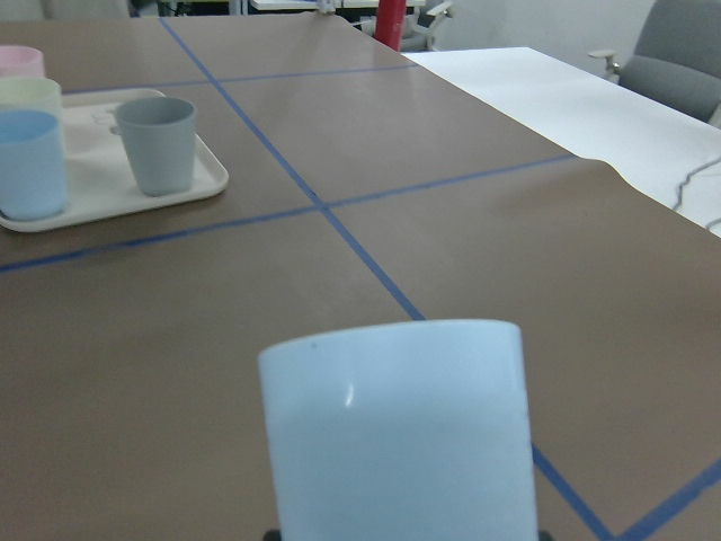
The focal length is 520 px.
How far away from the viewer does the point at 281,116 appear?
2.426ft

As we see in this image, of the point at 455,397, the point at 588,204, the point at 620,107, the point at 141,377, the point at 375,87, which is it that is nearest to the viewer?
the point at 455,397

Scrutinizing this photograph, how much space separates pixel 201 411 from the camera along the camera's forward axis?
0.345m

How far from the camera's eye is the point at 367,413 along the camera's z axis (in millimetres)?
109

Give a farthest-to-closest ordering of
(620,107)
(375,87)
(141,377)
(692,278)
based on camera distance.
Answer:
(620,107) → (375,87) → (692,278) → (141,377)

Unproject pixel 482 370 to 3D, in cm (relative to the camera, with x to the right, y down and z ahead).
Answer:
(2.6, 2.2, 11.4)

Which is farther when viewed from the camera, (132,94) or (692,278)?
(132,94)

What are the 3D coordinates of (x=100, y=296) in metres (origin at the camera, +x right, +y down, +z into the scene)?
(-0.211, 0.023, 0.420)

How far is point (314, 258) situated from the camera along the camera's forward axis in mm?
488

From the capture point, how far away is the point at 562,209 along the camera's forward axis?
24.04 inches

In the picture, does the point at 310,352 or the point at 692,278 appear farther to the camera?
the point at 692,278

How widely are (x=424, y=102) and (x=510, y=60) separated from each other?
2.492ft

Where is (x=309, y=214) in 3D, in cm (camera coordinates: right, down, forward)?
(-5.5, -5.7, 54.6)

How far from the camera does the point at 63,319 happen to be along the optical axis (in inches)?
15.61

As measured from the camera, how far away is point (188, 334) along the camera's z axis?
398 mm

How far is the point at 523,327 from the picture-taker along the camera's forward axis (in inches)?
17.40

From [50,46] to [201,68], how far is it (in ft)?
0.869

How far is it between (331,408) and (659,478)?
1.062 ft

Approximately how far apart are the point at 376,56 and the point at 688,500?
898 millimetres

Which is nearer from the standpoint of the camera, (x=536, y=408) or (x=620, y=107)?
(x=536, y=408)

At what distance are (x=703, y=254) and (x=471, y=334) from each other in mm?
566

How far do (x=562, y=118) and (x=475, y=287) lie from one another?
0.803 metres

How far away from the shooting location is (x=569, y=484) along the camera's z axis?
13.02 inches
